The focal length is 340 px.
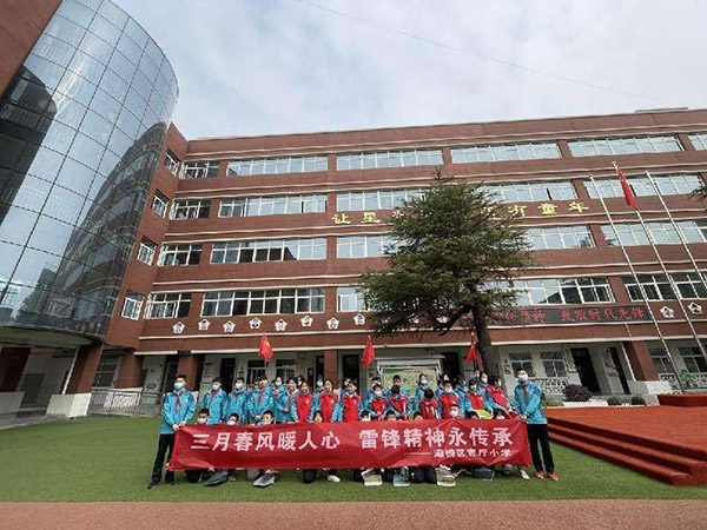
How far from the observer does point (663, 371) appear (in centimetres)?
1784

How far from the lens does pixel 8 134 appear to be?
44.5 ft

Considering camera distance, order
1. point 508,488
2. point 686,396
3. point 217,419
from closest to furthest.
1. point 508,488
2. point 217,419
3. point 686,396

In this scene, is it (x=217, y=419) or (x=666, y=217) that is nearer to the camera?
(x=217, y=419)

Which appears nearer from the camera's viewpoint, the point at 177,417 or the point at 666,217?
the point at 177,417

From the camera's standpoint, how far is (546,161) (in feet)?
71.5

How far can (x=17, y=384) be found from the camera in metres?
17.5

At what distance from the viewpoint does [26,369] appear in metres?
20.5

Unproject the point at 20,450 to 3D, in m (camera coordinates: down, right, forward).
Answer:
(4.83, -8.67, 8.79)

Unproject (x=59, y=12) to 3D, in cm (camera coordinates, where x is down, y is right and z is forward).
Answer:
(-1183, -1376, 1580)

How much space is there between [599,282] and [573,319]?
9.66 ft

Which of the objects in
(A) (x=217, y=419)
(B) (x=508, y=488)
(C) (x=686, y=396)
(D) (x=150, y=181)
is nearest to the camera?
(B) (x=508, y=488)

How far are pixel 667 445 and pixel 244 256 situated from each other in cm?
1961

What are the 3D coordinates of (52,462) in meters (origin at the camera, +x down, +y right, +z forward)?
(4.40, -6.71, 7.52)

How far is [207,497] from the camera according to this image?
5332 millimetres

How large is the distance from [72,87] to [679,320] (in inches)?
1256

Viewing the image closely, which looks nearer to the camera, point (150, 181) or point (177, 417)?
point (177, 417)

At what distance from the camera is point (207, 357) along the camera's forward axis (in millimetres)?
19703

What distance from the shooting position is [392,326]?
1454 cm

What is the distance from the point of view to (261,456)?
606 centimetres

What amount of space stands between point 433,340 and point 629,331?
403 inches

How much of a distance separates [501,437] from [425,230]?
9304 millimetres

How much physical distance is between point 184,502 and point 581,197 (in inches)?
950
